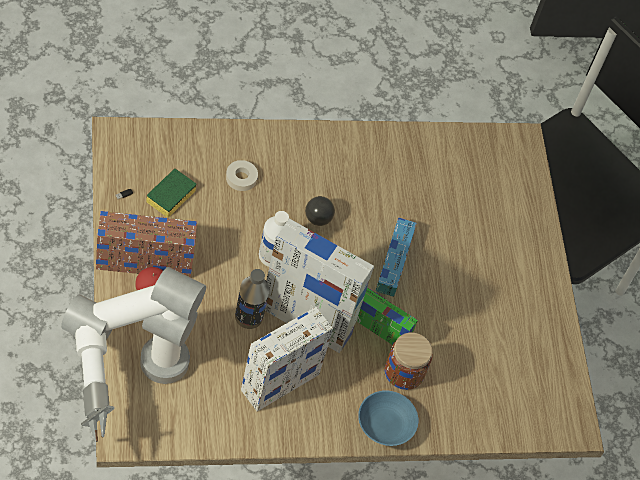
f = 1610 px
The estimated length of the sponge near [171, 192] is 10 cm.
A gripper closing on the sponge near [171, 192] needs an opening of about 7 cm.
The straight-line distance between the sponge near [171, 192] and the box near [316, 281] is 47 cm.
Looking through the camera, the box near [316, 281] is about 329 cm away.
